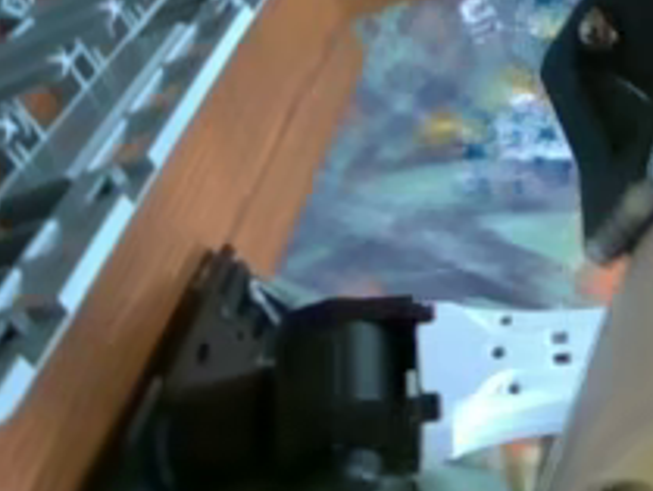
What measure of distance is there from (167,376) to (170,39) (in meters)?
0.182

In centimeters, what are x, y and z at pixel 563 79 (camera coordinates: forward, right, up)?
(16.9, 4.1, 2.8)

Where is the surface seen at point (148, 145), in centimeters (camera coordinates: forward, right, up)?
(48.0, -7.8, 4.6)

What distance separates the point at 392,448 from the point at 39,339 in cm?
15.3

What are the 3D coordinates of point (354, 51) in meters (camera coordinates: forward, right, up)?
(0.955, 0.028, 0.182)

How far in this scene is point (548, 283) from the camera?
3.495ft

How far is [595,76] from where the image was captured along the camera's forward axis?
0.520ft

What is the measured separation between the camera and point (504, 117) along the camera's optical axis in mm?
979

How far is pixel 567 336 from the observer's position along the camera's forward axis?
48.2cm

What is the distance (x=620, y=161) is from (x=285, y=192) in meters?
0.648

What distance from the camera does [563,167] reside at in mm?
990

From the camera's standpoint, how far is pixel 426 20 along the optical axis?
94.5 cm

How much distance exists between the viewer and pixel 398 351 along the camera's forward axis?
0.470 m

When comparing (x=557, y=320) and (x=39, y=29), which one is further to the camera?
(x=39, y=29)

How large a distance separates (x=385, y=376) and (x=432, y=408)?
2.5 centimetres

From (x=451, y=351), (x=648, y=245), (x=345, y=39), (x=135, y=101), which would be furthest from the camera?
(x=345, y=39)

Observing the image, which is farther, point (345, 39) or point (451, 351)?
point (345, 39)

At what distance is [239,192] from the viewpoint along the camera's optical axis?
0.724 m

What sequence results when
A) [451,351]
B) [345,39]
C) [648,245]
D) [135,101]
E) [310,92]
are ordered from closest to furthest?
[648,245] < [451,351] < [135,101] < [310,92] < [345,39]

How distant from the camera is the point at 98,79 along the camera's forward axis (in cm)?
55.6

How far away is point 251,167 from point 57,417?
0.268m

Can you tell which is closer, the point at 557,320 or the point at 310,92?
the point at 557,320

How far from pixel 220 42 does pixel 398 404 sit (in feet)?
0.730
